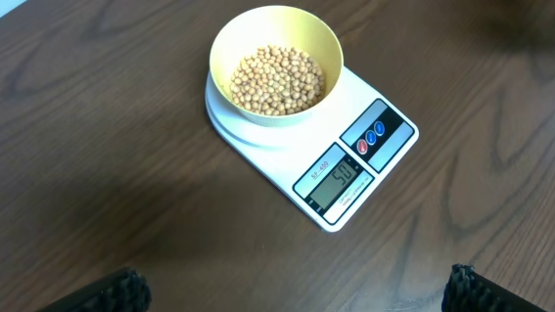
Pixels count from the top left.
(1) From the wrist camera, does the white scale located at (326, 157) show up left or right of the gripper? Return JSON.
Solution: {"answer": "right"}
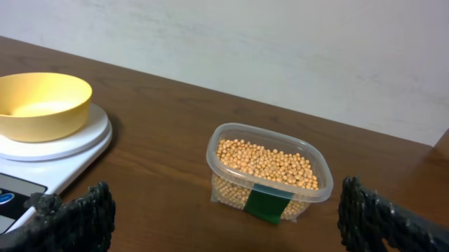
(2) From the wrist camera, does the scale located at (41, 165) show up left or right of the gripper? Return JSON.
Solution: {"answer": "left"}
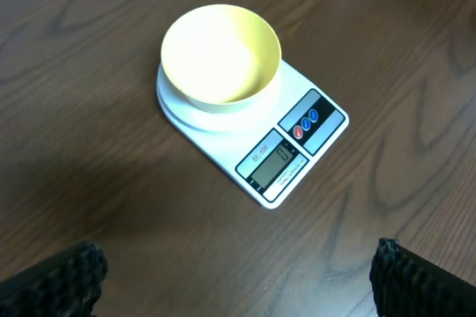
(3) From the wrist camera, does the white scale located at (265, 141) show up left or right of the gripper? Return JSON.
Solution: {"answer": "right"}
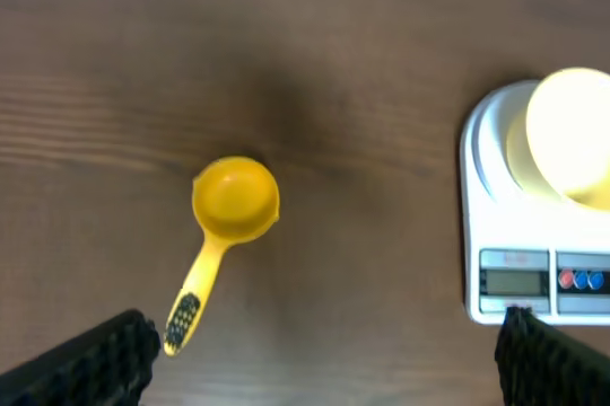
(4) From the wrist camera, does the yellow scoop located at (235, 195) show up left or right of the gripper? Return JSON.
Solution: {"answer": "left"}
